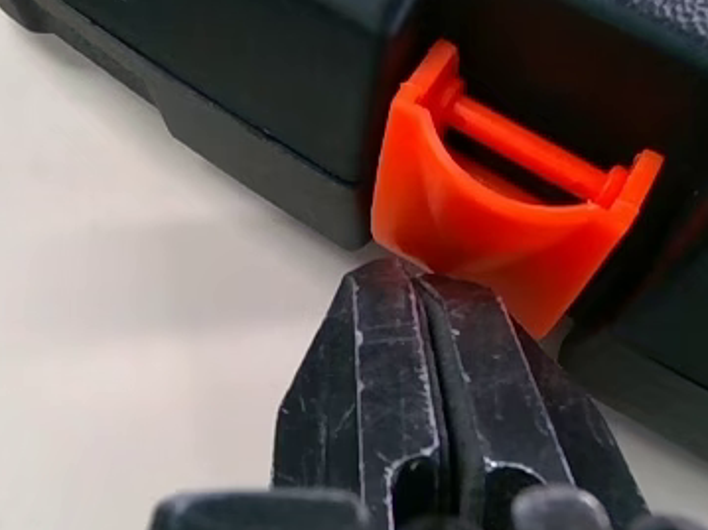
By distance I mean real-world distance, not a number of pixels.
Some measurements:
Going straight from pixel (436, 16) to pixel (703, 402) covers 7 cm.
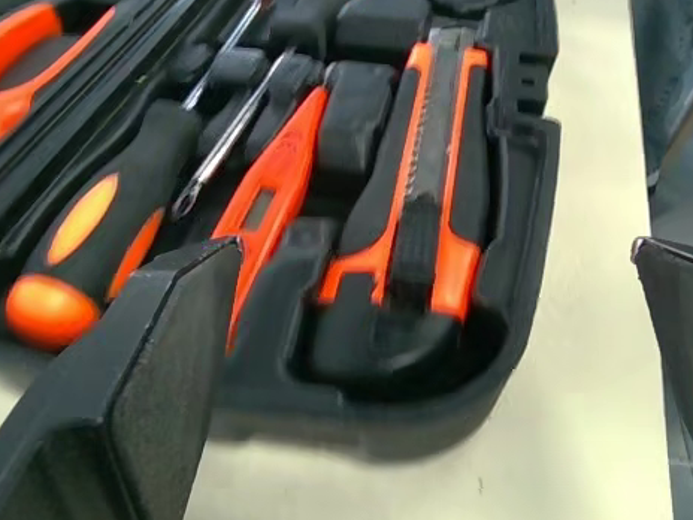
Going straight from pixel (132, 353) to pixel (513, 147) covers 14 cm.
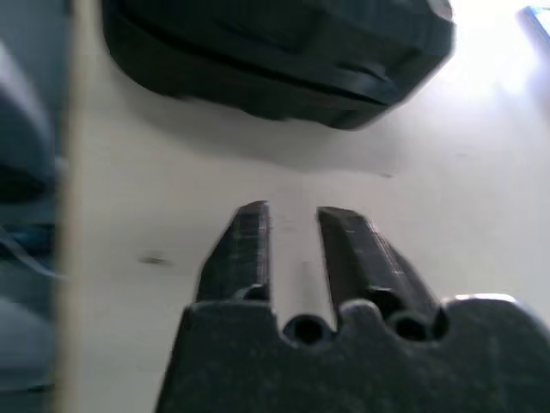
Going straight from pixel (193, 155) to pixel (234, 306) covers 9 cm.
